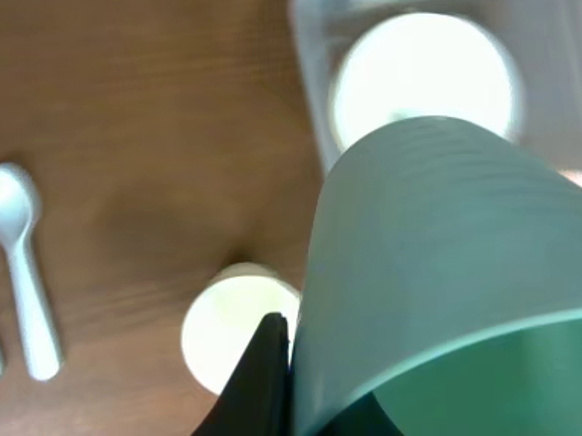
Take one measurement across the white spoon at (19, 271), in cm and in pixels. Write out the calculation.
Actual size ≈ 16.2 cm
Edges: (4, 163), (35, 378)
Size in pixels = √((35 - 4)² + (378 - 163)²) = 217 px
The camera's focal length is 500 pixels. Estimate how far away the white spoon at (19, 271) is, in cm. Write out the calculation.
Depth = focal length · actual size / size in pixels = 500 · 16.2 / 217 = 37.3 cm
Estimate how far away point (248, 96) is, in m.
0.383
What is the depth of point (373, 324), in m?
0.074
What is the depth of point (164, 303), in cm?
38.0
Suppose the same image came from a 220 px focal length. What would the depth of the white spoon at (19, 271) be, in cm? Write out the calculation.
Depth = focal length · actual size / size in pixels = 220 · 16.2 / 217 = 16.4 cm
